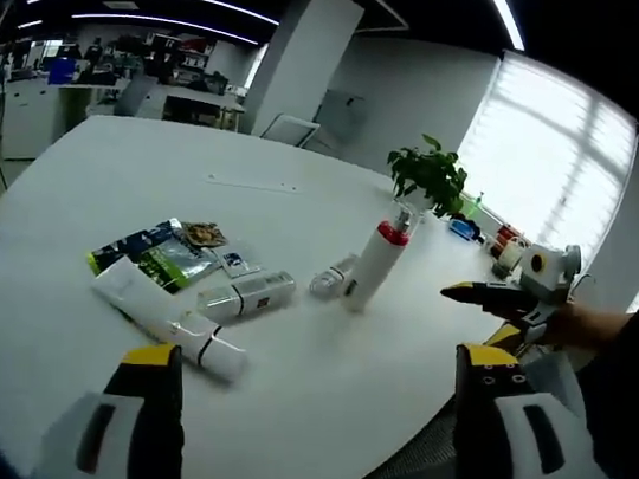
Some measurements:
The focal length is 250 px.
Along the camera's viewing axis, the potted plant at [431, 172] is 907 mm out.
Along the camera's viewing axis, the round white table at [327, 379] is 237 mm out.
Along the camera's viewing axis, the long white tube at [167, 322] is 188 mm out.
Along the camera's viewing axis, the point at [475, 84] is 1949 mm out.
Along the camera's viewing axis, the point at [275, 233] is 444 mm out.
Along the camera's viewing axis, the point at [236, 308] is 247 mm out.
